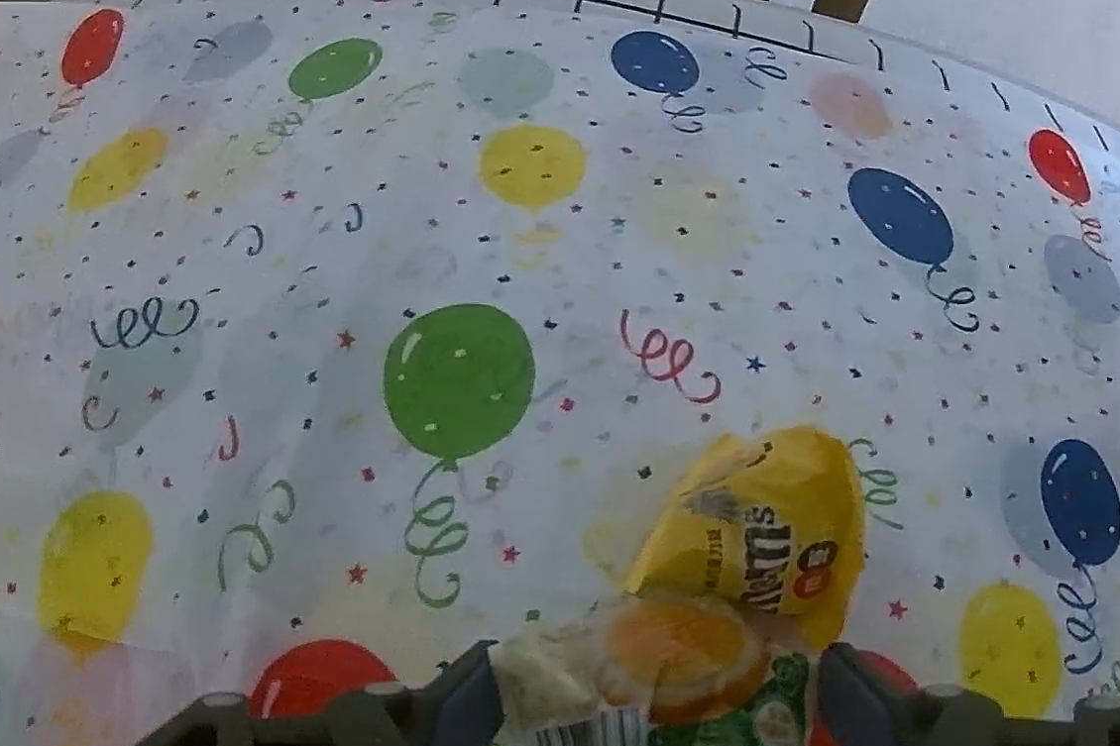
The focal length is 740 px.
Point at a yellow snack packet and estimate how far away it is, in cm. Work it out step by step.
Pixel: (764, 527)
Opposite edges: (674, 494), (862, 552)
Span in the image = √((862 - 674)² + (552 - 494)²) = 197 px
Actual span ≈ 4.5 cm
Depth = focal length · actual span / span in the image = 740 · 4.5 / 197 = 16.9 cm
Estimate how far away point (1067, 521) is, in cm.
21.6
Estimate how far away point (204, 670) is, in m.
0.15
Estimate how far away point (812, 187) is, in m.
0.26
